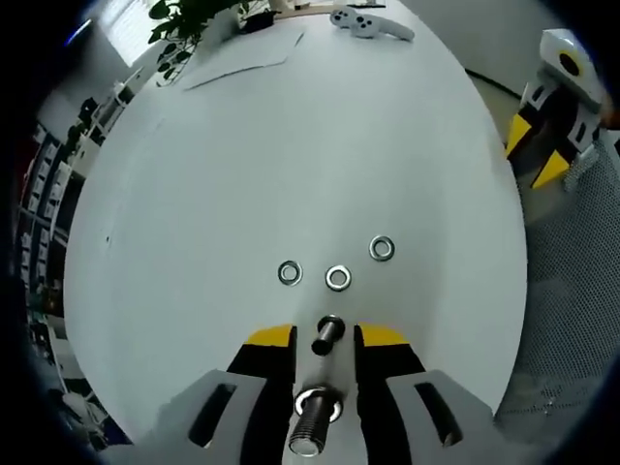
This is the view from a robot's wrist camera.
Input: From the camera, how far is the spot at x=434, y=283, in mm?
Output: 140 mm
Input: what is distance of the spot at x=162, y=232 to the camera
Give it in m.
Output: 0.189 m
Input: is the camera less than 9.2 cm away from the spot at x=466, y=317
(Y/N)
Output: N
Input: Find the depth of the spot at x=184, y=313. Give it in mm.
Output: 160 mm
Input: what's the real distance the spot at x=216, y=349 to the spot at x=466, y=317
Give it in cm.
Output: 22.0 cm
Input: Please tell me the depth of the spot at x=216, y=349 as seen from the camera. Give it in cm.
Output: 14.8 cm
